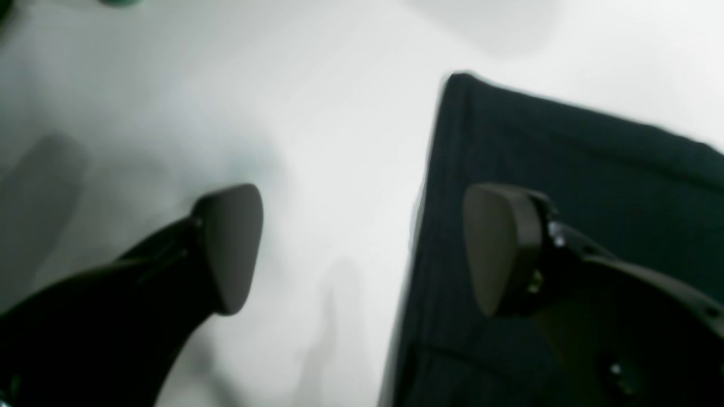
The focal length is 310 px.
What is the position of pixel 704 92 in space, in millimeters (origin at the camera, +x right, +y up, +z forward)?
(305, 104, 271)

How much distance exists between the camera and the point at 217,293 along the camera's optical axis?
0.078 metres

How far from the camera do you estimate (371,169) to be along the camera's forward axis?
239 millimetres

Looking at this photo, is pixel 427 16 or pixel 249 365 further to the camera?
pixel 427 16

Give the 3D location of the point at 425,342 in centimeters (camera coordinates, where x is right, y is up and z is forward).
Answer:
(4.0, -9.5, 21.4)

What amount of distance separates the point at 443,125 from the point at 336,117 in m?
0.087

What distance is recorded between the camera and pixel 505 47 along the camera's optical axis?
0.277m

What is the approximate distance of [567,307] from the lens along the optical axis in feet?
0.223

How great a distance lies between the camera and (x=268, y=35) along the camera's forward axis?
265 millimetres

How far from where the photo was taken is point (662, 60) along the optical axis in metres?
0.279

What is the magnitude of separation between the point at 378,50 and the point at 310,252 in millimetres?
185

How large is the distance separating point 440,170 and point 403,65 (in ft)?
0.329

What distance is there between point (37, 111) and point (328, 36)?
0.800ft

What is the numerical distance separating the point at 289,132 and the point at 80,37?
0.203 m

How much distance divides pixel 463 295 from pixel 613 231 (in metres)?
0.133

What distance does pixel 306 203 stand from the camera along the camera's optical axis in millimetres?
229

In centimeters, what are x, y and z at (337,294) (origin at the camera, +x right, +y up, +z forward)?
(-2.2, -6.2, 21.7)

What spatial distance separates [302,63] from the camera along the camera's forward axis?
26.0cm

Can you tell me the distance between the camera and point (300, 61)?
261 mm
